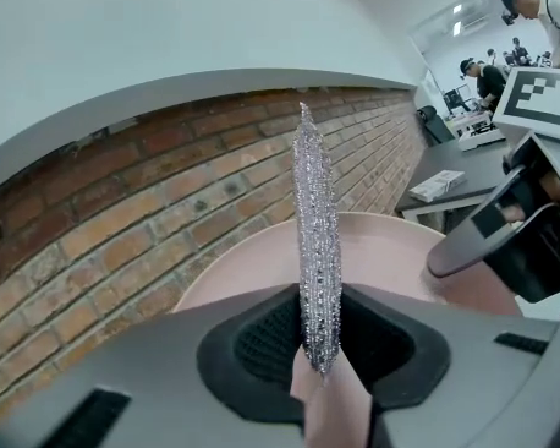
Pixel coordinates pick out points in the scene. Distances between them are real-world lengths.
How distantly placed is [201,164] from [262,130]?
207 mm

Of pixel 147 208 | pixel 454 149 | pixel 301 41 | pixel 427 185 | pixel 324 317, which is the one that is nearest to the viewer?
pixel 324 317

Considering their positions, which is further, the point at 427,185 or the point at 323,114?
the point at 427,185

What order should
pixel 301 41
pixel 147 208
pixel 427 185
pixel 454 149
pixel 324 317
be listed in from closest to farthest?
1. pixel 324 317
2. pixel 147 208
3. pixel 301 41
4. pixel 427 185
5. pixel 454 149

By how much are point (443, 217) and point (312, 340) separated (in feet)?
6.478

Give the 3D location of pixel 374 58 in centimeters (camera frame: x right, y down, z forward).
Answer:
(51.8, -96.5, 71.7)

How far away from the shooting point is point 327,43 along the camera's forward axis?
0.481 meters

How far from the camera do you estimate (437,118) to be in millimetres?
1448

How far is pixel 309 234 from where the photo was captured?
0.090m

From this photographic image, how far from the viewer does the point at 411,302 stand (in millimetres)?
69

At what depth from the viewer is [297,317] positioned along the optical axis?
0.098 m

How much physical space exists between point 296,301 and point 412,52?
288.5cm

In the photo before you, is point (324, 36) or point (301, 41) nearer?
point (301, 41)

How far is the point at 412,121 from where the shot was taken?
1.361 meters

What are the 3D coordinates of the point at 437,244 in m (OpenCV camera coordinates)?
(0.122, 0.021, 0.115)

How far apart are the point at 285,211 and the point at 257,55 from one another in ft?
1.343

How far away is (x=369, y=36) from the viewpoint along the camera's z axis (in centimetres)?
70.8

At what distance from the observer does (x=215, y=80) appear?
1.079 feet

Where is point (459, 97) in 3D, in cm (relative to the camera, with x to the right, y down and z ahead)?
(392.7, -274.1, 229.0)

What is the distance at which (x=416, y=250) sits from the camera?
0.140 metres

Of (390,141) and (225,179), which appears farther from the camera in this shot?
(390,141)

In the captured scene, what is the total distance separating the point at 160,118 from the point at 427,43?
5.390m

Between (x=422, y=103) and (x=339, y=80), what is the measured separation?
6.487 ft
